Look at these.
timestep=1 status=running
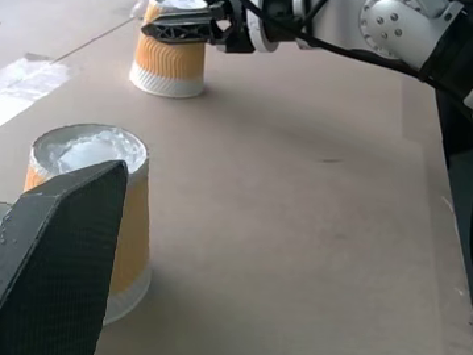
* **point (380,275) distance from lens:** 13 inches
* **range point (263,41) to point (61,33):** 10 inches
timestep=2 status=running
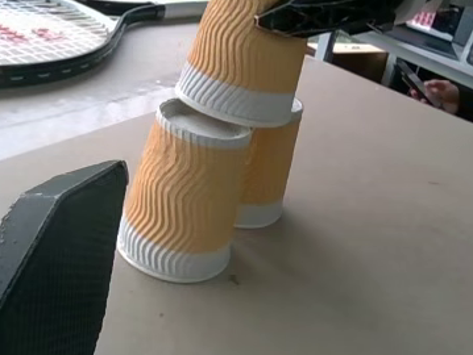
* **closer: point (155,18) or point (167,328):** point (167,328)
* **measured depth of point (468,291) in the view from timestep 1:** 13 inches
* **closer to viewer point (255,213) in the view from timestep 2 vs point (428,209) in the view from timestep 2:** point (255,213) in the view from timestep 2
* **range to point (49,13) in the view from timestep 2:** 24 inches
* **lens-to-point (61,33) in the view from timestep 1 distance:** 21 inches
